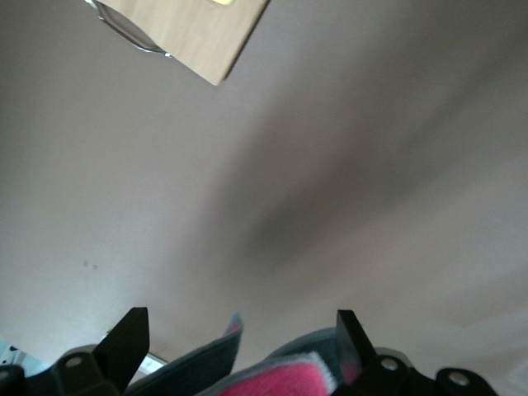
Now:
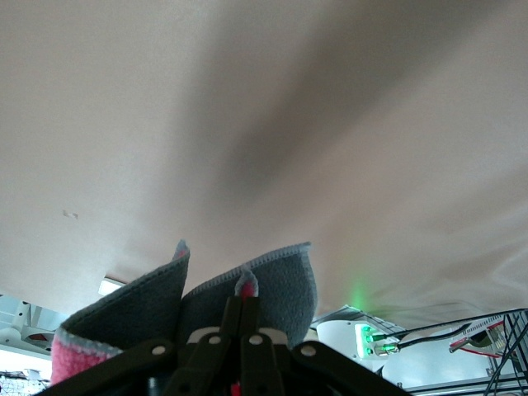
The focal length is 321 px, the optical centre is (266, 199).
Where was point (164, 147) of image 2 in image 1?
[194, 214]
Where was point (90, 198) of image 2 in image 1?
[113, 252]
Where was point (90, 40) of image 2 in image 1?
[148, 120]
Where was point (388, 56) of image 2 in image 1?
[406, 158]
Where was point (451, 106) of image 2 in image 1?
[463, 205]
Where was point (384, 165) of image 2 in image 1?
[398, 252]
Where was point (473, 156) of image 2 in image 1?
[484, 252]
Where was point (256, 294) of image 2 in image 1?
moved
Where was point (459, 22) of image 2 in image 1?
[469, 138]
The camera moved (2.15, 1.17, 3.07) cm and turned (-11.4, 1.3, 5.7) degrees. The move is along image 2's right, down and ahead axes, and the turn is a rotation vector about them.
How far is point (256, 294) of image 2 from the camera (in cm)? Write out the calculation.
Match in image 1: it moved, so can't triangulate
Depth by eye ≈ 17.9 cm
